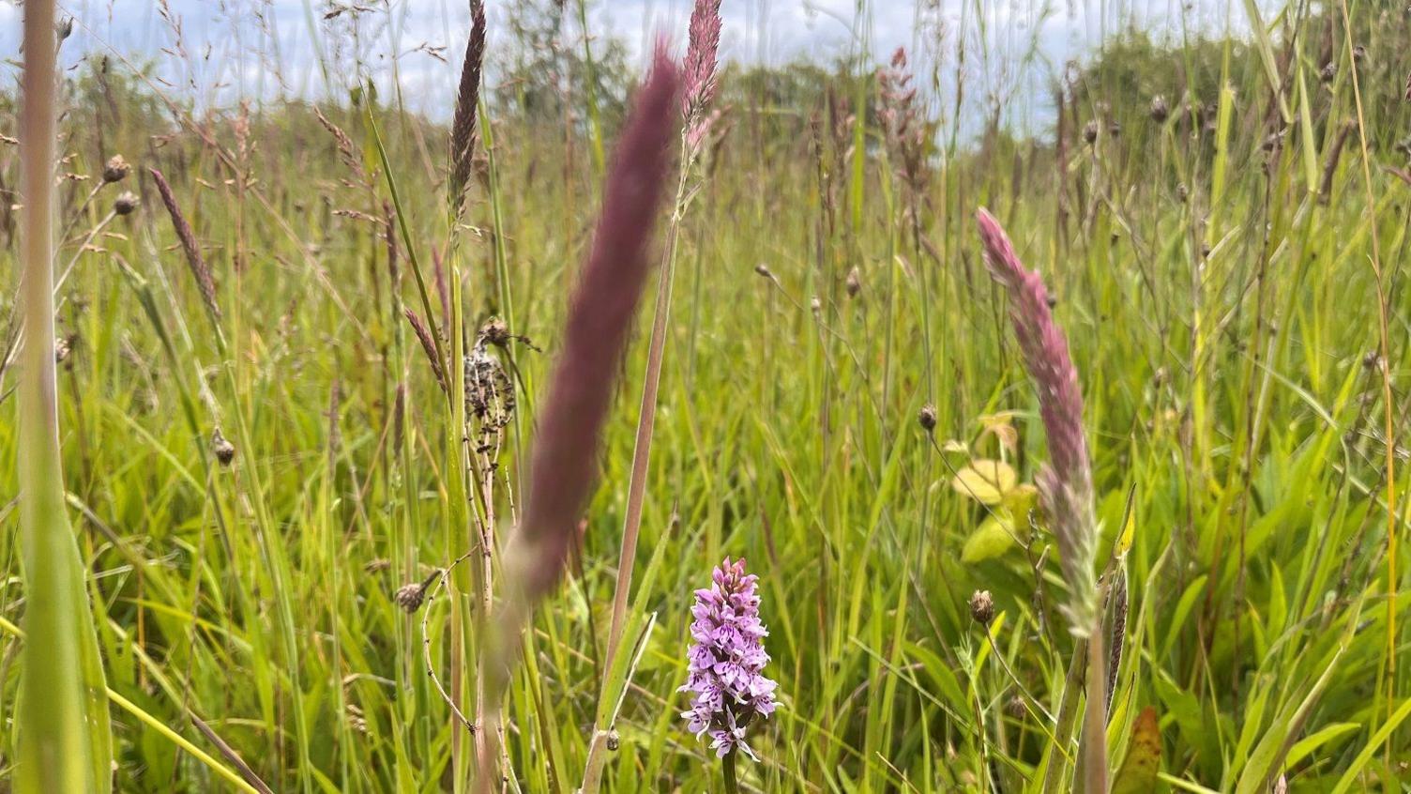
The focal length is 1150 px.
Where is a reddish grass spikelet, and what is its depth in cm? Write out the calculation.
Position in the image: (596, 335)
Edge pixels: (528, 593), (663, 51)
Span in the image = sqrt((663 - 528)^2 + (593 - 51)^2) = 559 px
Real span ≈ 6.6 cm
Depth = focal length * real span / span in the image = 1150 * 6.6 / 559 = 13.6 cm
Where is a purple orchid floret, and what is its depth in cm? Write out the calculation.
Position in the image: (728, 662)
Edge pixels: (724, 756), (728, 558)
Span in the image = sqrt((728 - 724)^2 + (756 - 558)^2) = 198 px
Real span ≈ 7.5 cm
Depth = focal length * real span / span in the image = 1150 * 7.5 / 198 = 43.6 cm
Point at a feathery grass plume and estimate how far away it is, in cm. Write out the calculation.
Position in the image: (1060, 475)
Edge pixels: (988, 212), (1106, 788)
Span in the image = sqrt((1106 - 988)^2 + (788 - 212)^2) = 588 px
Real span ≈ 10.5 cm
Depth = focal length * real span / span in the image = 1150 * 10.5 / 588 = 20.5 cm
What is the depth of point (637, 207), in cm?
13.5
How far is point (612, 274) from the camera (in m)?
0.134
